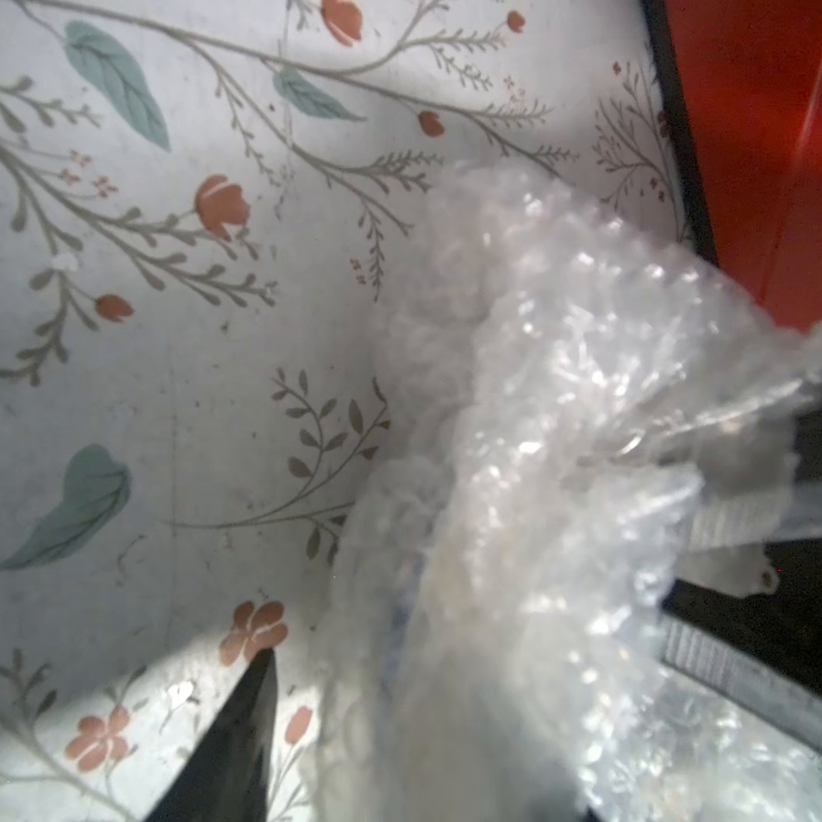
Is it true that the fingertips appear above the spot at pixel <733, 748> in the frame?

Yes.

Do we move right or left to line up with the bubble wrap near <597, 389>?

Right, judging by the image.

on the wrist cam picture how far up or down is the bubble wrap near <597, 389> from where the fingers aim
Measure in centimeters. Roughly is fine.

Nudge it 6 cm up.

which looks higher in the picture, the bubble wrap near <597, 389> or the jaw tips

The bubble wrap near <597, 389> is higher in the picture.

